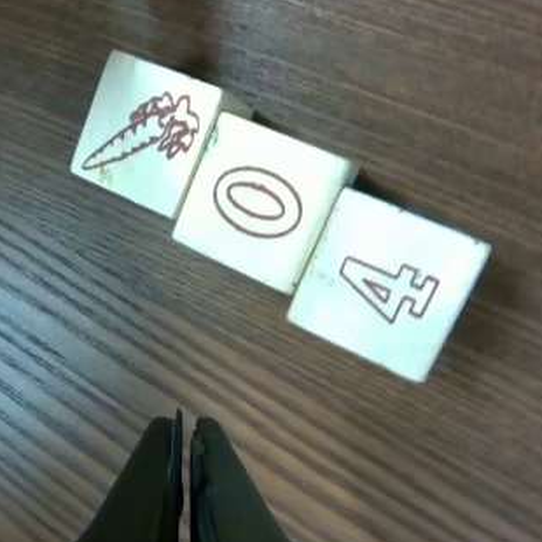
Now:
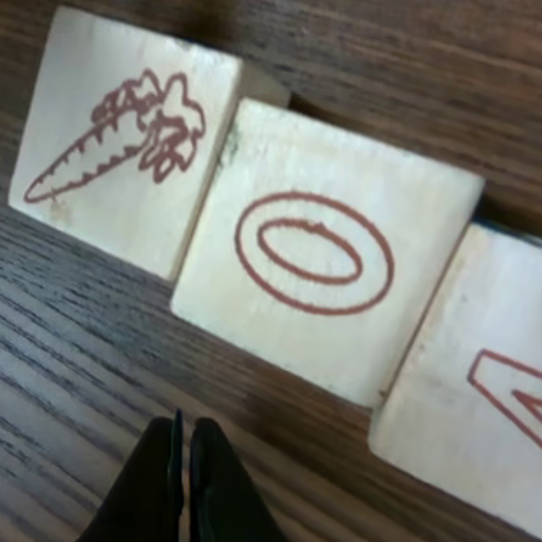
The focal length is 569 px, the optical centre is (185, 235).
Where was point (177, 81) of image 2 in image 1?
[184, 99]
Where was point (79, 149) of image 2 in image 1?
[120, 137]
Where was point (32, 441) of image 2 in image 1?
[57, 354]
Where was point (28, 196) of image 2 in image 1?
[85, 165]
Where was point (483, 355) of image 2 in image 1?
[348, 259]
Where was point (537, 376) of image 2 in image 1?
[374, 270]
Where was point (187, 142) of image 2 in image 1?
[188, 135]
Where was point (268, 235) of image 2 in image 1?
[232, 191]
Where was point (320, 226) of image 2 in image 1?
[262, 186]
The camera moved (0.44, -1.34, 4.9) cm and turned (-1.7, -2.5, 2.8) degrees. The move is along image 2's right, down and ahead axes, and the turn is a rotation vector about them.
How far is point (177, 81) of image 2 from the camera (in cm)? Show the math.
Match in image 1: (184, 99)
Lens distortion: small
Corrected for the turn = (184, 99) rotated by (1.7, 2.5, -2.8) degrees = (202, 81)
Shift in x = 202 − 177 = 25 px
Pixels from centre = 202 − 185 = 17 px
Depth = (focal length × move right − pixels from centre × move ahead) ÷ shift = (569 × 0.44 − 17 × 4.9) ÷ 25 = (250.36 − 83.3) ÷ 25 = 167.06 ÷ 25 = 6.7 cm
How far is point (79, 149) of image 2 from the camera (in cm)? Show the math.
Match in image 1: (120, 137)
Lens distortion: small
Corrected for the turn = (120, 137) rotated by (1.7, 2.5, -2.8) degrees = (140, 123)
Shift in x = 140 − 79 = 61 px
Pixels from centre = 140 − 185 = -45 px
Depth = (focal length × move right − pixels from centre × move ahead) ÷ shift = (569 × 0.44 − (-45) × 4.9) ÷ 61 = (250.36 − (-220.5)) ÷ 61 = 470.86 ÷ 61 = 7.7 cm
